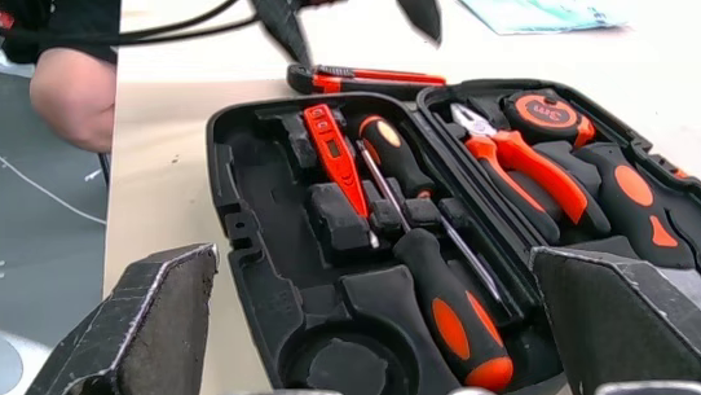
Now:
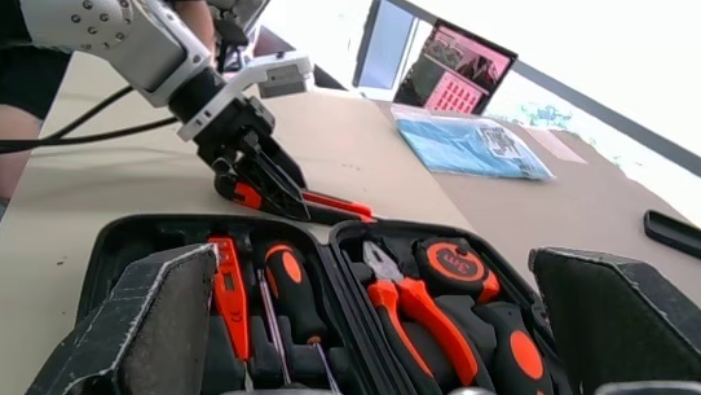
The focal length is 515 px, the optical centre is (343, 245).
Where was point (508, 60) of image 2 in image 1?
out of view
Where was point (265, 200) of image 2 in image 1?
[344, 82]
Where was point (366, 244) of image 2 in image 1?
[453, 106]
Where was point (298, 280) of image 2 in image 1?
[396, 144]
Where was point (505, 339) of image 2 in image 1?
[609, 175]
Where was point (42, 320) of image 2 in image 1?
[174, 210]
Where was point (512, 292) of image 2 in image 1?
[608, 132]
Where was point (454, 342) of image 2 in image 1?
[560, 181]
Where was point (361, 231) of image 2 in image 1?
[446, 94]
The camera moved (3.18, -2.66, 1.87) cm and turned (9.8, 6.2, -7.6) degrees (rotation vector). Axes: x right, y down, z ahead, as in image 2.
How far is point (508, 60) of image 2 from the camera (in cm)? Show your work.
Same point in image 1: out of view, so can't triangulate
Depth ≈ 94.3 cm
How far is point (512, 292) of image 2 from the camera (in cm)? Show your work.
Same point in image 1: (608, 132)
Lens distortion: small
Without the rotation = (608, 132) rotated by (-9.8, -6.2, 7.6) degrees = (543, 255)
Disparity in y = 255 − 292 = -37 px
Pixels from centre = 255 − 245 = 10 px
Depth = (focal length × move down − pixels from centre × move ahead) / disparity = (515 × (-2.66) − 10 × 1.87) / (-37) = (-1369.9 − 18.7) / (-37) = -1388.6 / (-37) = 37.5 cm
